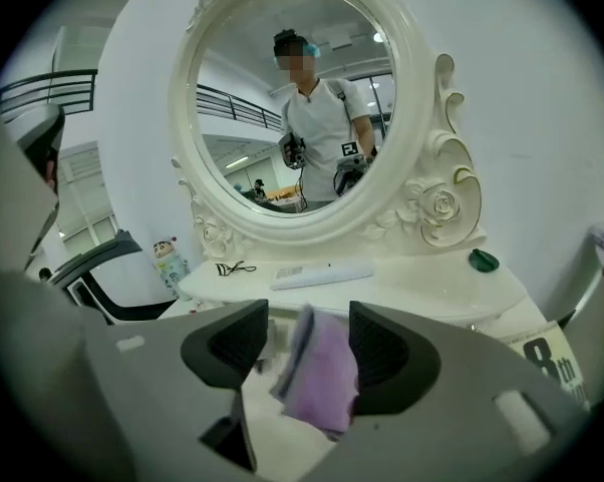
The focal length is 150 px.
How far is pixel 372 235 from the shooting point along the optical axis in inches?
9.85

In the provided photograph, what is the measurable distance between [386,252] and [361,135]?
61.4 cm

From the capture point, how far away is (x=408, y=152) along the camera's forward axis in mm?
165

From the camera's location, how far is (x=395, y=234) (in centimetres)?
23.5

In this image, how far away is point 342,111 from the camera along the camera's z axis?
0.547m

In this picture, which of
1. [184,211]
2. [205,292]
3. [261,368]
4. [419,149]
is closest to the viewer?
[419,149]

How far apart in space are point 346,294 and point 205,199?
365mm

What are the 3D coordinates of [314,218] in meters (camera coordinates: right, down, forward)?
(0.022, -0.040, 0.269)

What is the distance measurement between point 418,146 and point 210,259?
56.8cm

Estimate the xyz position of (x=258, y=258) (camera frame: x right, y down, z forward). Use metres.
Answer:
(-0.107, 0.042, 0.368)

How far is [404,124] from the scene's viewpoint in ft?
0.490

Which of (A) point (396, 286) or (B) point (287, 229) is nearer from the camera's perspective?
(A) point (396, 286)

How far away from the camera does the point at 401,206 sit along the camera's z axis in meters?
0.211

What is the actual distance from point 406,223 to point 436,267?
91 mm

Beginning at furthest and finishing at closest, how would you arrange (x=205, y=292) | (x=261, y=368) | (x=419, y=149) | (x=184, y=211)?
(x=184, y=211)
(x=205, y=292)
(x=261, y=368)
(x=419, y=149)

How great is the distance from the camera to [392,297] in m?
0.191

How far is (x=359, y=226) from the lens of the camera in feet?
0.817

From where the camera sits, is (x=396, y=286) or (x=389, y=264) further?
(x=389, y=264)

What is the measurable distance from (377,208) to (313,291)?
17.0 centimetres

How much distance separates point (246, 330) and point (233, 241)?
1.105 ft

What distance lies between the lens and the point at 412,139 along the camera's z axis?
0.506ft

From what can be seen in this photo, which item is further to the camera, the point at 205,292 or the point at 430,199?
the point at 205,292

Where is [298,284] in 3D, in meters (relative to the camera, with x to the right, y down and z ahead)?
(-0.006, 0.076, 0.263)
